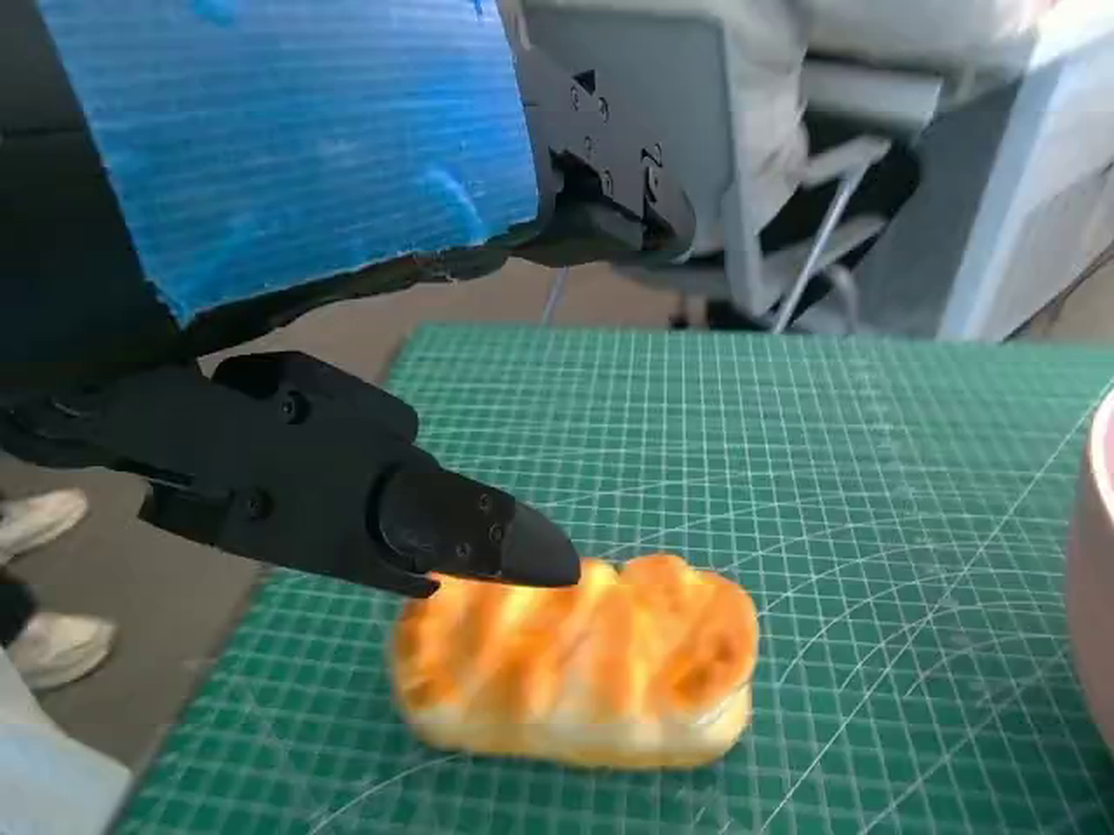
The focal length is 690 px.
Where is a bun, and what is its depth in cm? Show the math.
Location: (617, 670)
Edges: (392, 661), (756, 661)
Size in pixels = 756 - 392 = 364 px
Real size ≈ 9.5 cm
Depth = focal length · real size / size in pixels = 690 · 9.5 / 364 = 18.0 cm
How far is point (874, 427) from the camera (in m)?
0.330
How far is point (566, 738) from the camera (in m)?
0.171
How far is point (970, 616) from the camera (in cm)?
24.4
